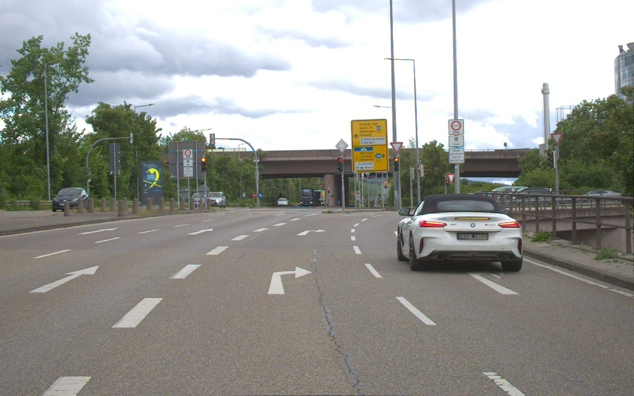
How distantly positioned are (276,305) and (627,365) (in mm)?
5459

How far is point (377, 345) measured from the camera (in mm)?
10508

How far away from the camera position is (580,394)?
26.8 ft

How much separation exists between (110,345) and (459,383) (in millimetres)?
3523

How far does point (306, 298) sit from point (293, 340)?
4.02 meters

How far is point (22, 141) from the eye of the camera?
79182mm

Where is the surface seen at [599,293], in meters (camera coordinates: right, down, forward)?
(3.96, 1.38, 15.74)

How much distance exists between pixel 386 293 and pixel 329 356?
5671 mm

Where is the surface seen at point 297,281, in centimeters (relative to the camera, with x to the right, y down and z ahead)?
(-27, 134, 1740)

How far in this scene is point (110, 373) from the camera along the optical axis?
9000mm

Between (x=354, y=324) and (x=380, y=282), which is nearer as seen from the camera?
(x=354, y=324)

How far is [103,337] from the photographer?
11.0 m

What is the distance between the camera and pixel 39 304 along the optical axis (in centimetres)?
1399

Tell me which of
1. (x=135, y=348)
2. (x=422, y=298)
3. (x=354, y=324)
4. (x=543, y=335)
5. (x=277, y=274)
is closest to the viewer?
(x=135, y=348)

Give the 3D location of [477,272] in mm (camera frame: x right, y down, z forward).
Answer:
(2726, 1315, 19011)

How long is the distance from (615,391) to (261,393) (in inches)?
102

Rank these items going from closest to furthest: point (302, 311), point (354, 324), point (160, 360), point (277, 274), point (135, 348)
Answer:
point (160, 360) → point (135, 348) → point (354, 324) → point (302, 311) → point (277, 274)

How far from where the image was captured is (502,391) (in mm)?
8253

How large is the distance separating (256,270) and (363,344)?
8.94 metres

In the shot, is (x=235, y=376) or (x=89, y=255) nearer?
(x=235, y=376)

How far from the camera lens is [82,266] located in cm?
2018

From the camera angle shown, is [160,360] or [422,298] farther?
[422,298]

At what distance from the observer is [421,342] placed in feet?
35.6
